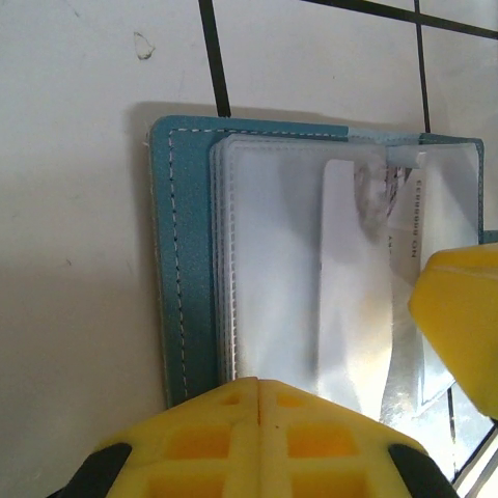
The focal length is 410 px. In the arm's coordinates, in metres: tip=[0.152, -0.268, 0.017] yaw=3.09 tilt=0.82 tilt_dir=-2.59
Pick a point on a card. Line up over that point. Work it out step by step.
Card: at (353, 280)
Going straight down, the gripper lands at: (225, 388)
Offset right in the image ≈ 0.035 m
Offset up in the image ≈ 0.025 m
Image right, in the arm's axes = (cos(yaw), sin(yaw)) = (cos(3.09), sin(3.09)) = (-0.999, 0.052)
Image up, in the arm's axes = (-sin(yaw), cos(yaw)) = (-0.052, -0.999)
Move = offset right × image right + offset up × image up = 0.035 × (-0.999, 0.052) + 0.025 × (-0.052, -0.999) = (-0.036, -0.023) m
Goal = tip + move = (0.152, -0.268) + (-0.036, -0.023) = (0.116, -0.291) m
Length of the move = √((-0.036)² + (-0.023)²) = 0.043 m
Already lined up (within 0.02 m)? 0.043 ≥ 0.02, so no
